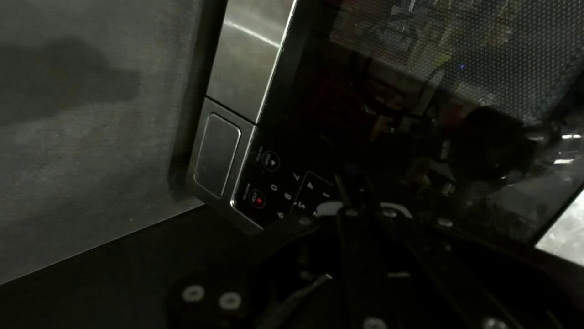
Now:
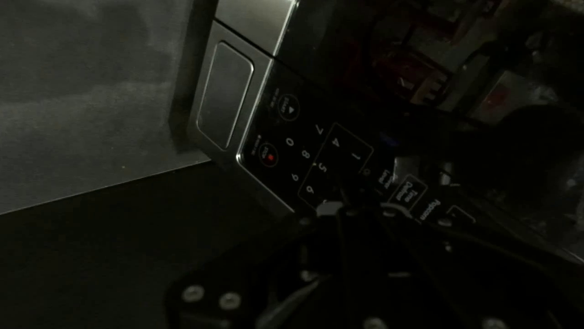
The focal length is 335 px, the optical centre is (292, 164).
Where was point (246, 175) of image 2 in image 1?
[240, 216]
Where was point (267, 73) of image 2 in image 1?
[252, 136]
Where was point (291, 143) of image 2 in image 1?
[275, 188]
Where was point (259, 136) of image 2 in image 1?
[248, 184]
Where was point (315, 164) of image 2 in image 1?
[296, 203]
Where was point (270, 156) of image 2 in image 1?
[259, 199]
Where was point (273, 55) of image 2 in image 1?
[255, 122]
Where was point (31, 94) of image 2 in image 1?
[66, 170]
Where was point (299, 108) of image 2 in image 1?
[279, 161]
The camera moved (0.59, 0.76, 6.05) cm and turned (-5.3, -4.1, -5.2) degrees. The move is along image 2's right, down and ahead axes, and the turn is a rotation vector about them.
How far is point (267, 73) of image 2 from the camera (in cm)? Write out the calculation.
Match in image 1: (252, 136)
Lens distortion: small
Corrected for the turn = (252, 136) rotated by (5.3, 4.1, 5.2) degrees = (280, 102)
Parallax in y = 102 - 73 = 29 px
Pixels from centre = 102 - 164 = -62 px
Depth = (focal length * move down - pixels from centre * move ahead) / parallax = (335 * 0.76 - (-62) * 6.05) / 29 = (254.6 - (-375.1)) / 29 = 629.7 / 29 = 21.7 cm
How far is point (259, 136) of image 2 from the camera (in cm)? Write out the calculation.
Match in image 1: (248, 184)
Lens distortion: small
Corrected for the turn = (248, 184) rotated by (5.3, 4.1, 5.2) degrees = (272, 150)
Parallax in y = 150 - 136 = 14 px
Pixels from centre = 150 - 164 = -14 px
Depth = (focal length * move down - pixels from centre * move ahead) / parallax = (335 * 0.76 - (-14) * 6.05) / 14 = (254.6 - (-84.7)) / 14 = 339.3 / 14 = 24.2 cm
